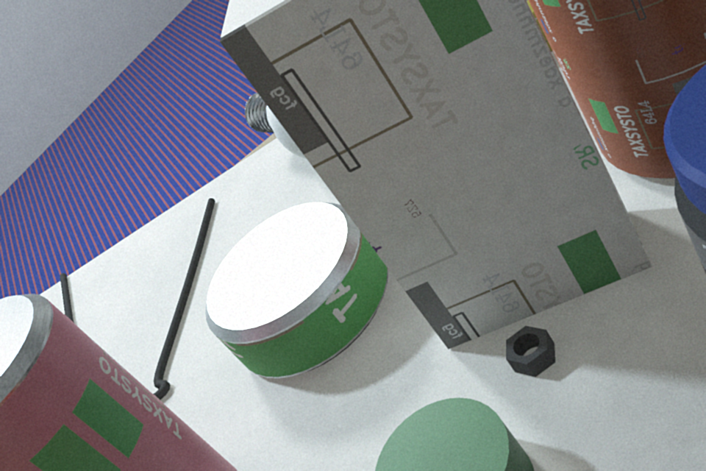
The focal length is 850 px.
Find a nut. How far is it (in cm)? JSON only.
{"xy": [526, 343], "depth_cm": 32.0}
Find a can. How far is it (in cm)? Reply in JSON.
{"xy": [296, 291], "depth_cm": 36.6}
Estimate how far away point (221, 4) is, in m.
3.422
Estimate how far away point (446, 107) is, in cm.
27.3
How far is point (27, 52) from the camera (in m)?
3.233
